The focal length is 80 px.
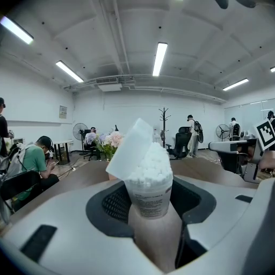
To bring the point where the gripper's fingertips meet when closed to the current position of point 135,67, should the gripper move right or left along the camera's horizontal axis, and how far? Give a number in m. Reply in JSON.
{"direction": "left", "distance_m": 0.174}

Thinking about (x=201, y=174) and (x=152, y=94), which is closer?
(x=201, y=174)

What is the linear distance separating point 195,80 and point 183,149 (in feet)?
8.198

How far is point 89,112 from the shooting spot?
339.9 centimetres

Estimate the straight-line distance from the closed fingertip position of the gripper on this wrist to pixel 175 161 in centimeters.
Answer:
69.7

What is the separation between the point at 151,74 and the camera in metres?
2.129

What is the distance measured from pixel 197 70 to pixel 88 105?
4.949 m

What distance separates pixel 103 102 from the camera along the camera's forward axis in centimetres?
335.1

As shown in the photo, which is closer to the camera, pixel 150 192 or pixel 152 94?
pixel 150 192

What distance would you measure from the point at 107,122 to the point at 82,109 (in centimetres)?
147.3

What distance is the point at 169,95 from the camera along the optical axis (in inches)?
124.88

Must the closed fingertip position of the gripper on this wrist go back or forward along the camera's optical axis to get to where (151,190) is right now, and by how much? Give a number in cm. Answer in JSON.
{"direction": "back", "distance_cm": 3.8}

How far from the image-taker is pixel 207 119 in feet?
10.201

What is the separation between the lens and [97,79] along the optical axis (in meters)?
2.485

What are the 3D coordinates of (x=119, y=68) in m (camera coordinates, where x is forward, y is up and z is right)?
(2.331, 2.366, -0.696)

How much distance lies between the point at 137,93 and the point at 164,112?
176.0cm

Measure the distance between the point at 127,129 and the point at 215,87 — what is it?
13.510 ft

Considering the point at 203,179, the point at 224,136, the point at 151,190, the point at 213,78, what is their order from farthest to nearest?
the point at 224,136, the point at 213,78, the point at 203,179, the point at 151,190

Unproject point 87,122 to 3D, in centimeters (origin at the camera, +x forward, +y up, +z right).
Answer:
(342.7, 67.7, -225.4)

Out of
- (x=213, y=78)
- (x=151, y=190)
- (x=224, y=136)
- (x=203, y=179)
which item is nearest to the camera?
(x=151, y=190)

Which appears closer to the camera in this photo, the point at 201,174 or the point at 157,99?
the point at 201,174

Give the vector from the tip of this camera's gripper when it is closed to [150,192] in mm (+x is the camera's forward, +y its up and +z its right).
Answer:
(-38, -1, -12)

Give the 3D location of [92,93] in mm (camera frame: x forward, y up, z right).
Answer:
(3343, 2005, -2132)

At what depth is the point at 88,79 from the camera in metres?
2.815

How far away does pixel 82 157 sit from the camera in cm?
284.6

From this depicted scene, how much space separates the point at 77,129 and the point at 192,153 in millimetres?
4830

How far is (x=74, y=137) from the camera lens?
3.461 meters
